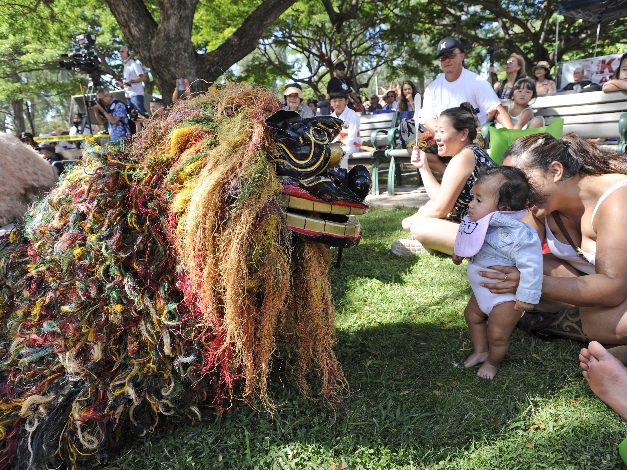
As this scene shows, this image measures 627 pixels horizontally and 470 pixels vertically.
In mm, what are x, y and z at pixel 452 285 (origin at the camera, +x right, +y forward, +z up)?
(1132, 3286, -410)

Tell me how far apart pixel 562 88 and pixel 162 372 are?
13.2 metres

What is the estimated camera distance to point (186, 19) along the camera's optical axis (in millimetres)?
6968

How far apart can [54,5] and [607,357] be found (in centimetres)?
1526

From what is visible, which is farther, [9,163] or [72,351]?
[9,163]

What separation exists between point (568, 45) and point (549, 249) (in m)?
17.0

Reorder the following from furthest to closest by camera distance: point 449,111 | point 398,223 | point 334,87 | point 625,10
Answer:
point 625,10 > point 334,87 > point 398,223 > point 449,111

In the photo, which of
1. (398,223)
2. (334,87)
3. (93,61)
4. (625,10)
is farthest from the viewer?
(625,10)

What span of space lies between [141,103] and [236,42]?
313 centimetres

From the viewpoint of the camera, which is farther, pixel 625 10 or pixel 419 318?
pixel 625 10

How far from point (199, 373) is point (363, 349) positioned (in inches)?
44.4

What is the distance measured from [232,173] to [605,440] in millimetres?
1853

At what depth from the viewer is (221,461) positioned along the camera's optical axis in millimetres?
1725

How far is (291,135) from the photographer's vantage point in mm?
1515

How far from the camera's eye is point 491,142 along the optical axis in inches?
178

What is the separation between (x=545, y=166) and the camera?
2.11 m

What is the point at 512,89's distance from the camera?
625 centimetres

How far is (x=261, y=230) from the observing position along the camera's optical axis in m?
1.46

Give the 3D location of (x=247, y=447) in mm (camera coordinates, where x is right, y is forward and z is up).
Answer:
(-286, 1769, -922)

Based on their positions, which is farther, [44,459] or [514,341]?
[514,341]

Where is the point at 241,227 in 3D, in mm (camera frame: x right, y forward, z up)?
(-249, 1411, 27)

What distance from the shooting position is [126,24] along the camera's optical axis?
702 cm

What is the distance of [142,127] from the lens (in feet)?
5.69
